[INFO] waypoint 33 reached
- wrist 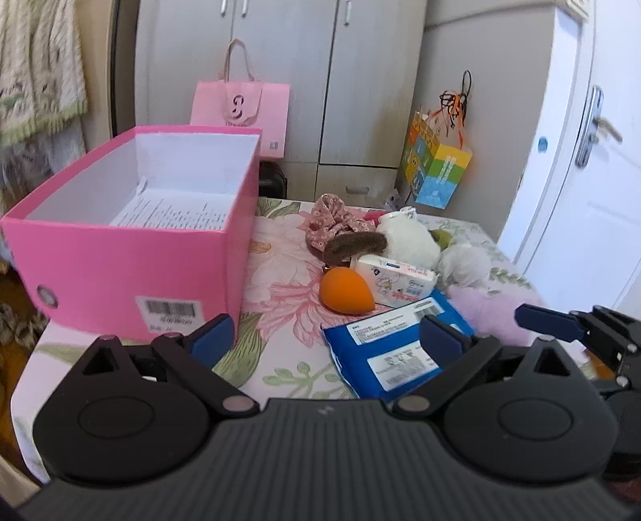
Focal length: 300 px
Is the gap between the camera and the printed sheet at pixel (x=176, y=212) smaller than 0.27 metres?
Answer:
No
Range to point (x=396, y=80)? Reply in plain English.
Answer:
The depth is 0.982 metres.
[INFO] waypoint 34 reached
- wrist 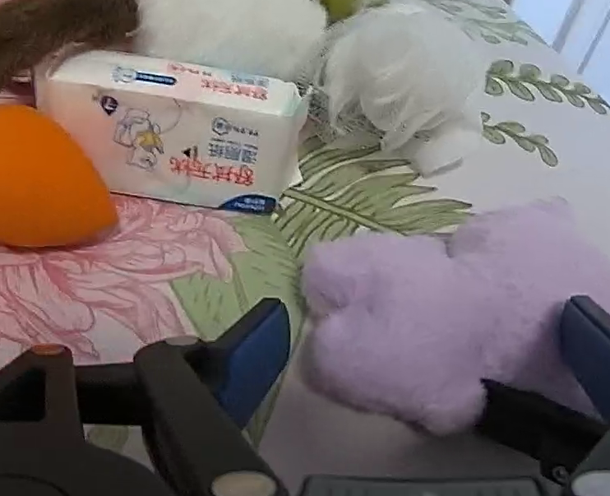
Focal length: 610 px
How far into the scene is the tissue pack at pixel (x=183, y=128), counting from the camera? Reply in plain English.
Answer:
Somewhere near 0.180 metres.
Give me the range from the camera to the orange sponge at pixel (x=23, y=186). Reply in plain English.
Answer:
Roughly 0.160 metres from the viewpoint.
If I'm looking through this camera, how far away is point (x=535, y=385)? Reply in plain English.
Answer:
Its depth is about 0.148 metres.
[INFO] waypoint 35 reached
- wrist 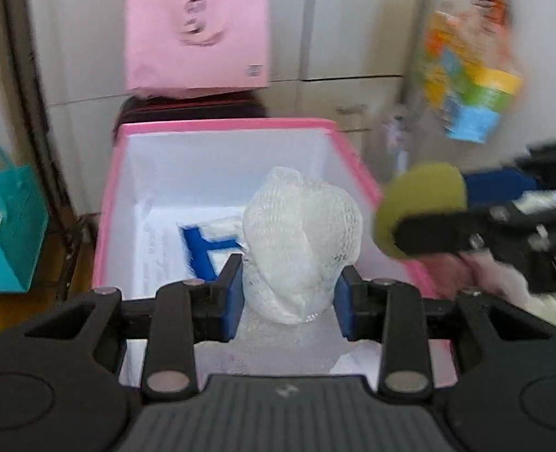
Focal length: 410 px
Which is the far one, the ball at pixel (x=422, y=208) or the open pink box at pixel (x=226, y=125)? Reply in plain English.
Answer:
That's the open pink box.
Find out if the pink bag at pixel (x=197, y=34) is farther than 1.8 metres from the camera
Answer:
No
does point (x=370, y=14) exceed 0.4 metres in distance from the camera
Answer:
Yes
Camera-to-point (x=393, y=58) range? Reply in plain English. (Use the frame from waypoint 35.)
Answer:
Its depth is about 1.108 metres.
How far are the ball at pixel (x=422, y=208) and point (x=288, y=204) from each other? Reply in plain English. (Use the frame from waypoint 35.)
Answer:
Best guess: 0.059 metres.
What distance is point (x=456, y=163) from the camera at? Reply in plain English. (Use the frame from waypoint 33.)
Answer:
The depth is 0.725 metres.
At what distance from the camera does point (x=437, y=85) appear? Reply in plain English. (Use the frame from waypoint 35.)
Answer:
0.873 metres or so.
